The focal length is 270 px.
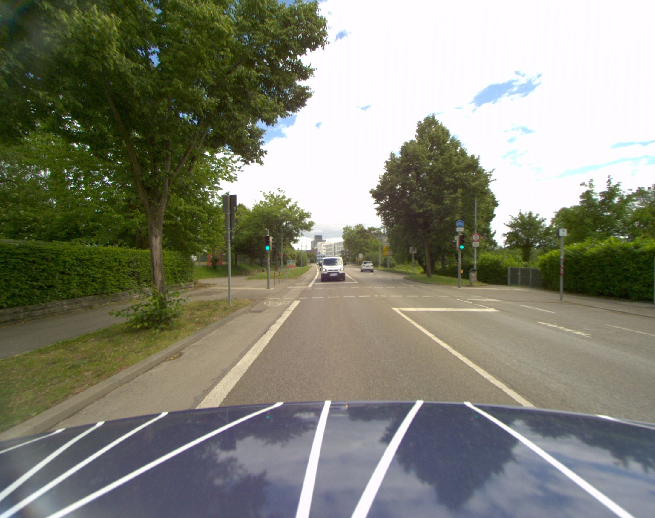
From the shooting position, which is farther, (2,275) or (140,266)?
(140,266)

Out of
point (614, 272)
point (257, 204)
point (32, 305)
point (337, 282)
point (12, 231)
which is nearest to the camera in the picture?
point (32, 305)

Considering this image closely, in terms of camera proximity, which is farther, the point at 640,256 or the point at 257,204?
the point at 257,204

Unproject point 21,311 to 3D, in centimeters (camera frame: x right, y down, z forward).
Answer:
(-770, 132, 680)

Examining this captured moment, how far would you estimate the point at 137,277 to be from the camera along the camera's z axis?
10784mm

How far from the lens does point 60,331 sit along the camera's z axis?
6656mm

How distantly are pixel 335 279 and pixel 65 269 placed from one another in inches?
709

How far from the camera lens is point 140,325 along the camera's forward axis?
6.02 m

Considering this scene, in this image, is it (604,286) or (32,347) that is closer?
(32,347)

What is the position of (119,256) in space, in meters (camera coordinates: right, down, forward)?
(-7.70, -0.09, 10.06)

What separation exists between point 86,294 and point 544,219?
58376mm

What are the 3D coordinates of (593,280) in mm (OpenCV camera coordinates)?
(12807, 1034, 13090)

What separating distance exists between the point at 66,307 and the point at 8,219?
10278 millimetres

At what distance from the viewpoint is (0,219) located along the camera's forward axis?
43.5 ft

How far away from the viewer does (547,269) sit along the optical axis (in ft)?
59.5

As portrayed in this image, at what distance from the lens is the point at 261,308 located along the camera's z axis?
1018cm

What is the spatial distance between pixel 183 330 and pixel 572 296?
17.7 metres

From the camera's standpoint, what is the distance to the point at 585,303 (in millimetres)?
10902

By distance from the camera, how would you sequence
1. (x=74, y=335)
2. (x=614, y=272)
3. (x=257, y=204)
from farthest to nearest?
(x=257, y=204) > (x=614, y=272) > (x=74, y=335)

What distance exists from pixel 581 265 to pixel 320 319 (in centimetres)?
1423

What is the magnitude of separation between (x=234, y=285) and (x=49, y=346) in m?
13.5

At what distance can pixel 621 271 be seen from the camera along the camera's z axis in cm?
1098

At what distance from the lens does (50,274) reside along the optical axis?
741cm
